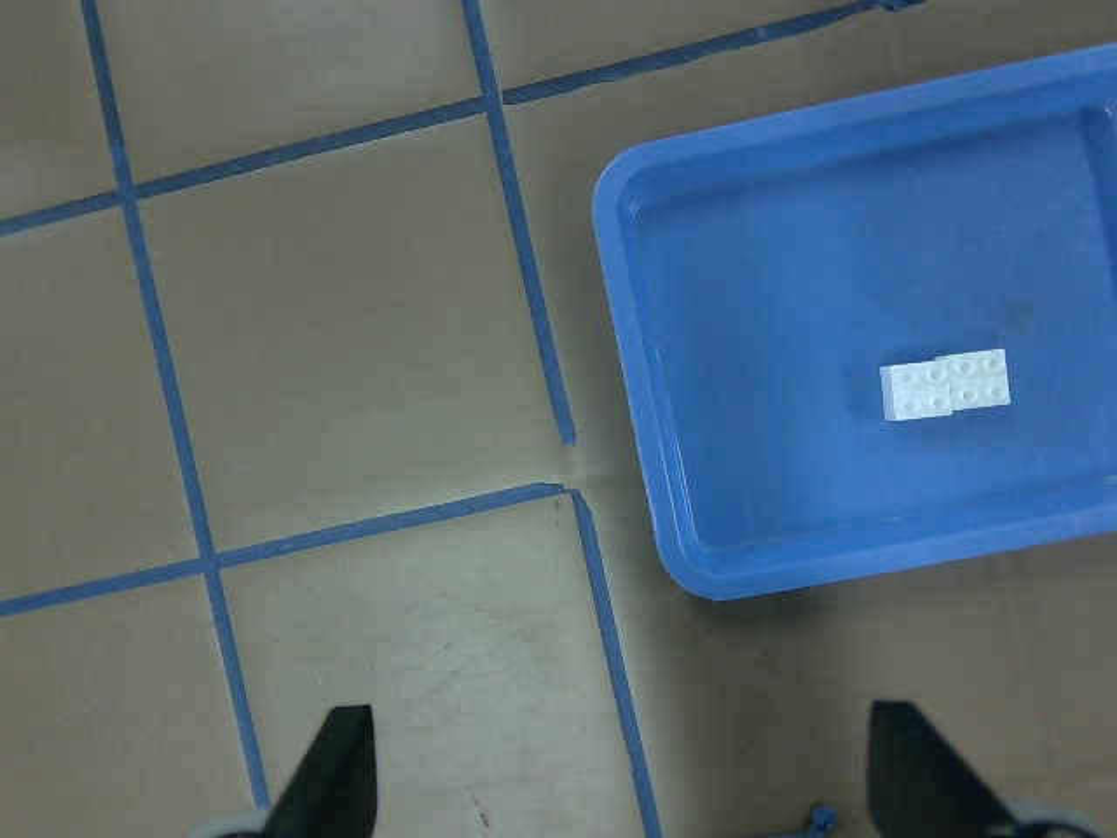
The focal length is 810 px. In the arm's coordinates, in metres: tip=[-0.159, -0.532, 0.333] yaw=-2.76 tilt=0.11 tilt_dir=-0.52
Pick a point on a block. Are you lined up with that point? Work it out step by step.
Block: at (917, 388)
Spot straight below the gripper: (623, 506)
Offset right in the picture ≈ 0.168 m
Offset up in the picture ≈ 0.070 m
Picture right, in the arm's axes = (cos(yaw), sin(yaw)) = (cos(-2.76), sin(-2.76)) = (-0.928, -0.372)
Picture up, in the arm's axes = (-sin(yaw), cos(yaw)) = (0.372, -0.928)
Move = offset right × picture right + offset up × picture up = 0.168 × (-0.928, -0.372) + 0.070 × (0.372, -0.928) = (-0.130, -0.127) m
Goal = tip + move = (-0.159, -0.532) + (-0.130, -0.127) = (-0.289, -0.659) m
Distance to move = √((-0.130)² + (-0.127)²) = 0.182 m
Lined up (within 0.02 m)? 0.182 ≥ 0.02, so no
